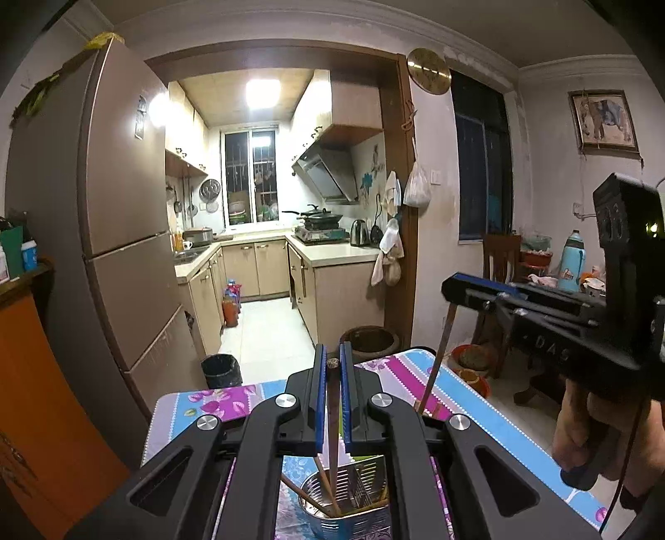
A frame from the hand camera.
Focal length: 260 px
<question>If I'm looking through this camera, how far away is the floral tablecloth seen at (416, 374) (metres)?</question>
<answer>approximately 0.61 m</answer>
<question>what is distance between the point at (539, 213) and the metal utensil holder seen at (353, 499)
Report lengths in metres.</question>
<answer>approximately 2.44 m</answer>
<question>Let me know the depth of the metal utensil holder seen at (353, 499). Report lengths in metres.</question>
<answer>approximately 0.29 m</answer>
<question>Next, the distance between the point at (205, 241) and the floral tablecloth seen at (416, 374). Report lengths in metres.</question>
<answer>approximately 2.64 m</answer>
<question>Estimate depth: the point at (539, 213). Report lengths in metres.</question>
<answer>approximately 1.64 m</answer>
